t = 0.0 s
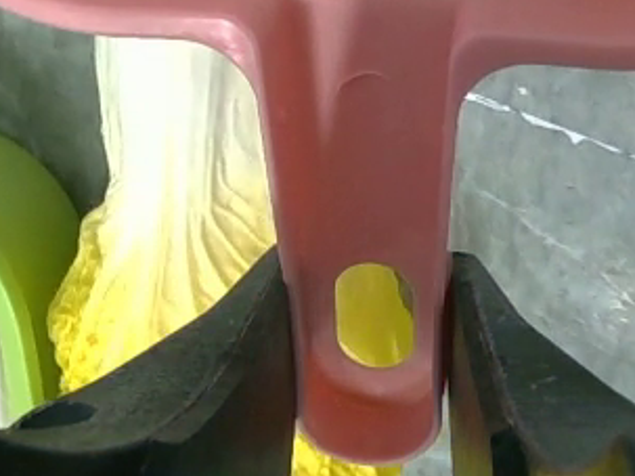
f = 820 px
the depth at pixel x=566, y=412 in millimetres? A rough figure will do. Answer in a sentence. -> The estimated depth of pixel x=566, y=412 from the camera is 78 millimetres.
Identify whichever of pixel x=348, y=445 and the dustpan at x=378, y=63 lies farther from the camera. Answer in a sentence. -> From the camera's viewpoint, the farther of pixel x=348, y=445 and the dustpan at x=378, y=63 is pixel x=348, y=445.
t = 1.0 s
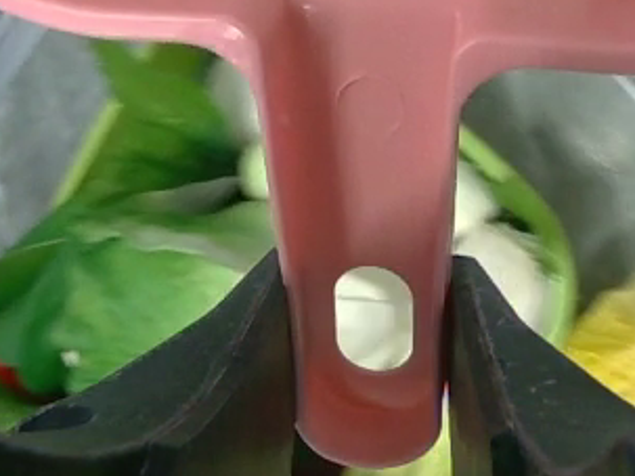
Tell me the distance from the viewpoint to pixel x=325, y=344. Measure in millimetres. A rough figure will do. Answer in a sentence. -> The z-distance from the camera to pixel x=325, y=344 is 136 millimetres.
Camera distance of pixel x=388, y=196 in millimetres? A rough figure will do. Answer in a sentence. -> From where the picture was taken, pixel x=388, y=196 is about 117 millimetres away.
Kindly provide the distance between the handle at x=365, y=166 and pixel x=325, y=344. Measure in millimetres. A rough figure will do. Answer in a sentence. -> From the handle at x=365, y=166 to pixel x=325, y=344 it is 34 millimetres.
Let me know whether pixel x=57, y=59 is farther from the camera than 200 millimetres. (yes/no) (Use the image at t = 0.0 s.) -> Yes.
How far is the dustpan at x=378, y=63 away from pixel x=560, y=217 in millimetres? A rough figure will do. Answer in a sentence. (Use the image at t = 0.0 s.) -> Between the dustpan at x=378, y=63 and pixel x=560, y=217, the distance is 198 millimetres.
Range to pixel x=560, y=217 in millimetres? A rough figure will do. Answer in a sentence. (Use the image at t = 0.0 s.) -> In camera coordinates, pixel x=560, y=217 has a depth of 287 millimetres.
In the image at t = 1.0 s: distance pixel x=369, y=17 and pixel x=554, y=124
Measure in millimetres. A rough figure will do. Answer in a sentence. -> The estimated distance from pixel x=554, y=124 to pixel x=369, y=17 is 358 millimetres.
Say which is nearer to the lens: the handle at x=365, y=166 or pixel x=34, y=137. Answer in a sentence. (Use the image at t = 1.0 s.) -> For the handle at x=365, y=166 versus pixel x=34, y=137, closer to the camera is the handle at x=365, y=166.
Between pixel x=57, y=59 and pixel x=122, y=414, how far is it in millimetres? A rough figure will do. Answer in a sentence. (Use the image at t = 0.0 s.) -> Pixel x=122, y=414 and pixel x=57, y=59 are 268 millimetres apart.
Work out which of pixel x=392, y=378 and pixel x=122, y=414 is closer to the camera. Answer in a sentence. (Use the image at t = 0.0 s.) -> Between pixel x=392, y=378 and pixel x=122, y=414, the one more in the foreground is pixel x=122, y=414.
